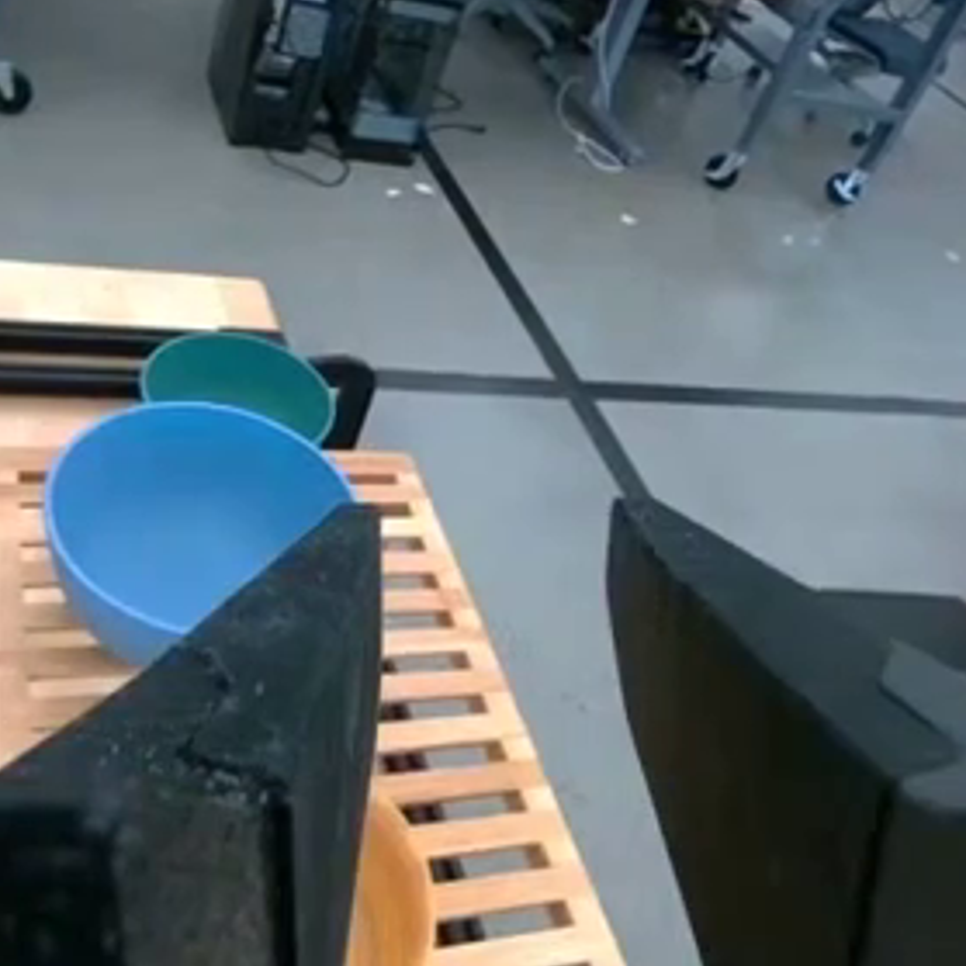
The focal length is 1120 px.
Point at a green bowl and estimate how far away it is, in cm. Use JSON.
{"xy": [226, 368], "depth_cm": 92.9}
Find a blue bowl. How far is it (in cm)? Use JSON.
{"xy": [188, 486], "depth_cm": 58.1}
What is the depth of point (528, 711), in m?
1.861
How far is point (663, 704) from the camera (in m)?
0.089
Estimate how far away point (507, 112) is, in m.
3.928
